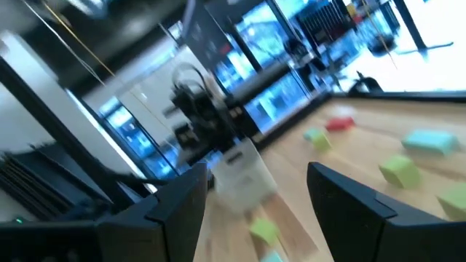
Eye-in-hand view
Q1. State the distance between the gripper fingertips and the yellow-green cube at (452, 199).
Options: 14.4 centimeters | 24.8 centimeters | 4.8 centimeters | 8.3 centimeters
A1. 24.8 centimeters

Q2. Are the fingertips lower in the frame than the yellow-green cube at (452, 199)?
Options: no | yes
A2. no

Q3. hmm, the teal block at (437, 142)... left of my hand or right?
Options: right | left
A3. right

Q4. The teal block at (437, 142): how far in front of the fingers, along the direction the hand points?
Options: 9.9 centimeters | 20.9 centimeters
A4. 20.9 centimeters

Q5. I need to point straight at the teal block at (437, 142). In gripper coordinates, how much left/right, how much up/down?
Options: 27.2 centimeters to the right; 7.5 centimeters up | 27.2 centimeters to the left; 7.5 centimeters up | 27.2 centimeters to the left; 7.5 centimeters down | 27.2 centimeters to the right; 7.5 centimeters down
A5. 27.2 centimeters to the right; 7.5 centimeters down

